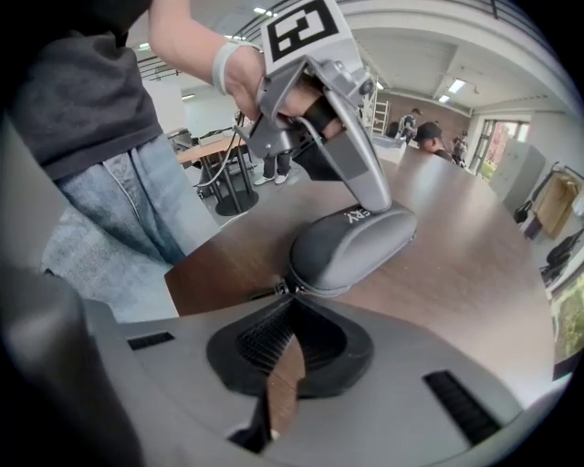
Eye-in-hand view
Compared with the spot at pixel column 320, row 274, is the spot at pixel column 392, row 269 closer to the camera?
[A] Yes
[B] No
[B]
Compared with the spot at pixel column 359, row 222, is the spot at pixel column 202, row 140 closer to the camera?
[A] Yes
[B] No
[B]
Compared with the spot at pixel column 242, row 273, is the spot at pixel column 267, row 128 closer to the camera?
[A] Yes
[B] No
[A]
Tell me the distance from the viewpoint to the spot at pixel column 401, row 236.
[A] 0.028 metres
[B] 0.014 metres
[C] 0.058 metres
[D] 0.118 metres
[D]
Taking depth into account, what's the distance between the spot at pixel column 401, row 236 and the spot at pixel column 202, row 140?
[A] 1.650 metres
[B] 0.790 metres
[A]
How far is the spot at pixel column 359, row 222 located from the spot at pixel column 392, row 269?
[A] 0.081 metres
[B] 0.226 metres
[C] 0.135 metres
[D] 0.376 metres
[A]
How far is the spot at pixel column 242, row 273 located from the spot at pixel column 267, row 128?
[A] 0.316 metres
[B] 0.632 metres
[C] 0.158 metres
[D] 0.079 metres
[C]
